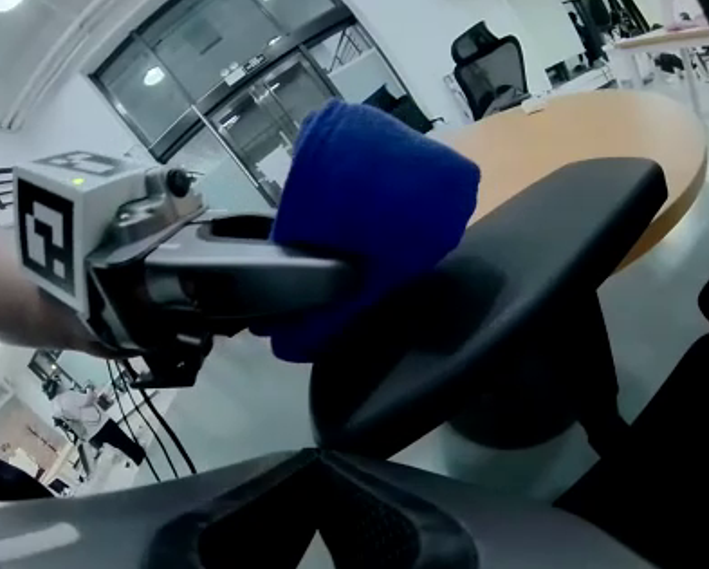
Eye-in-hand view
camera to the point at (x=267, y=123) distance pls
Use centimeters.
343.6 cm
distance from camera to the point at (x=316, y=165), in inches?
4.3 in
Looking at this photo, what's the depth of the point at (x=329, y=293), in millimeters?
127 mm
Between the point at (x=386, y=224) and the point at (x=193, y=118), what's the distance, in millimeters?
4446 mm
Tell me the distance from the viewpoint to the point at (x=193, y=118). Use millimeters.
3181 mm
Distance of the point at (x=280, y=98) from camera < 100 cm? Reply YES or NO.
NO
